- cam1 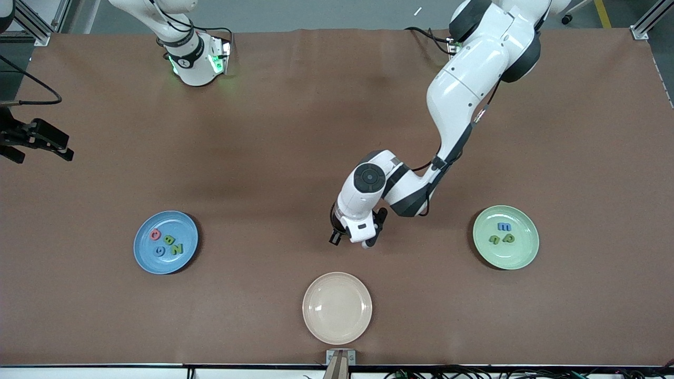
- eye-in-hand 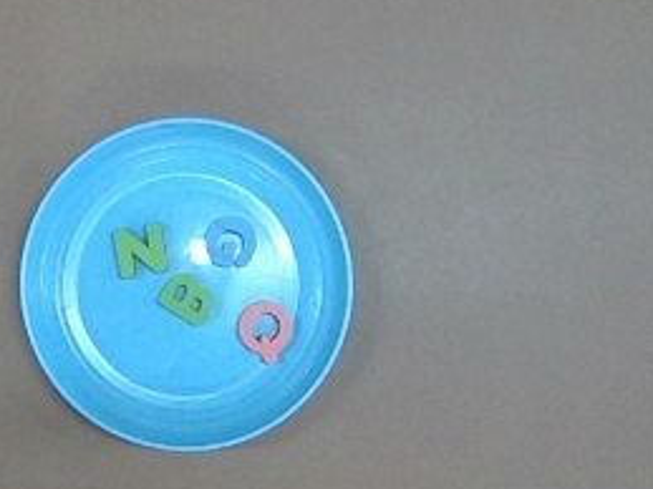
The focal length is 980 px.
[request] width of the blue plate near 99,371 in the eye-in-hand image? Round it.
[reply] 20 centimeters.
